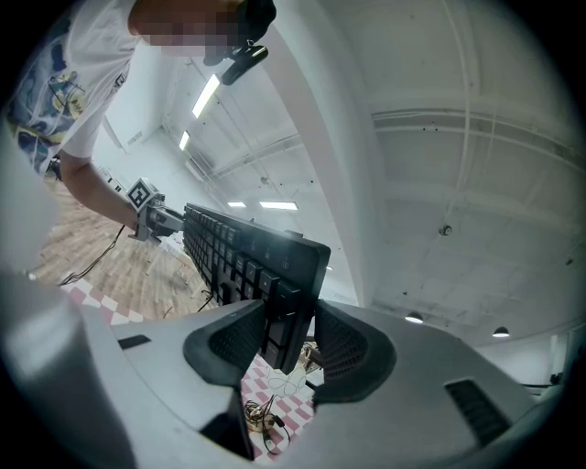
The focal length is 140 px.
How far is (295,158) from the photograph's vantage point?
285.2 cm

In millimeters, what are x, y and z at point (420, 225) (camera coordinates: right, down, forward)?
(2553, -128, 2168)

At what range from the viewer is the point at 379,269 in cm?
395.4

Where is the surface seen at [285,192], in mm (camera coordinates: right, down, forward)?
(-201, -1188, 4083)

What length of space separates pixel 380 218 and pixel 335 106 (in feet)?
8.422

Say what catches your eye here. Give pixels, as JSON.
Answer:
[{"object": "keyboard", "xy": [243, 252]}]

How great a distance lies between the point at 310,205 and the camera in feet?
13.134

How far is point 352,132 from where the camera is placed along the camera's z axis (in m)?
1.012

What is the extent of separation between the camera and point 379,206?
8.154 ft

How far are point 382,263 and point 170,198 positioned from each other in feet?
25.600

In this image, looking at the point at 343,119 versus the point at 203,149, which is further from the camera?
the point at 203,149

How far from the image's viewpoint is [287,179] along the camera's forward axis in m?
3.579

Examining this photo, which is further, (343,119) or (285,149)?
(285,149)

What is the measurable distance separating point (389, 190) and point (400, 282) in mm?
3296

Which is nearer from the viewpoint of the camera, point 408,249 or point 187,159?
point 408,249

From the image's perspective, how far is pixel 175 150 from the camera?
4067mm

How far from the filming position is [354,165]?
3.755 feet

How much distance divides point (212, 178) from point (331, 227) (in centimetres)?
493.0
